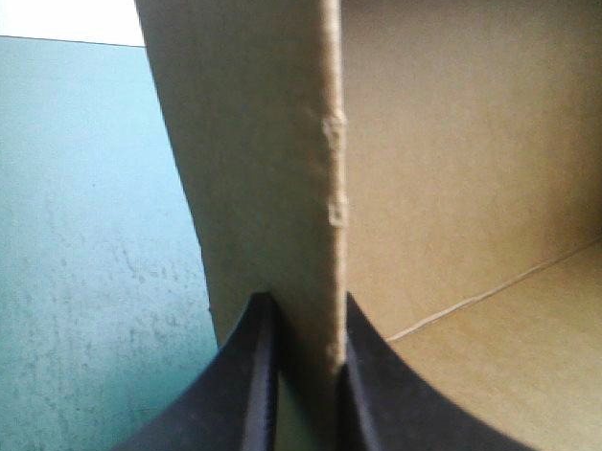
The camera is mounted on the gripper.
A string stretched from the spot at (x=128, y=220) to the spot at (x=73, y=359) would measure 13.1 cm.
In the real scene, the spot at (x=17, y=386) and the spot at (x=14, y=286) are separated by 7.7 cm, point to point.
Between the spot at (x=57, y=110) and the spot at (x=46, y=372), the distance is 26.1 cm.
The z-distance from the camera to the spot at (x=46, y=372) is 36.1 cm.
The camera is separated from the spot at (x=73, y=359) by 37.2 cm.
